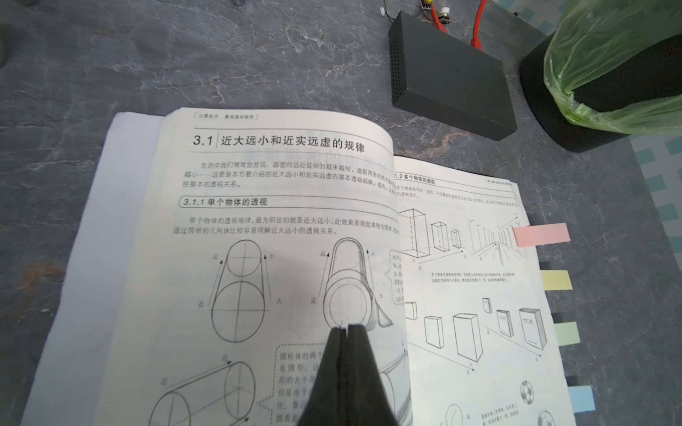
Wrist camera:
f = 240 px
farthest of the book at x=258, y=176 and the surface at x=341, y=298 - The book at x=258, y=176
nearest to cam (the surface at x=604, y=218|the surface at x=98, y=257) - The surface at x=98, y=257
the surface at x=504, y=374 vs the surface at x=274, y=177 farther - The surface at x=504, y=374
